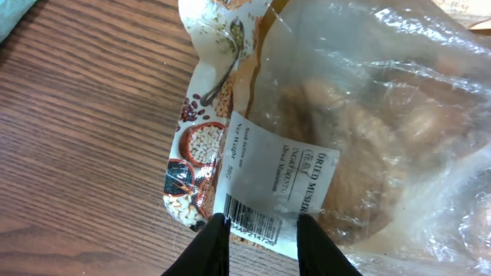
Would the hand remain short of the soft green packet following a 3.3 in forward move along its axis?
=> No.
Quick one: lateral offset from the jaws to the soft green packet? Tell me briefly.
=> Should be 4.1 in to the left.
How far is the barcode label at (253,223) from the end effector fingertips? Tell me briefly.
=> 0.3 in from the fingertips.
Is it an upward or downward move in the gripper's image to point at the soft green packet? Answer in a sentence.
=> It has to go up to point at the soft green packet.
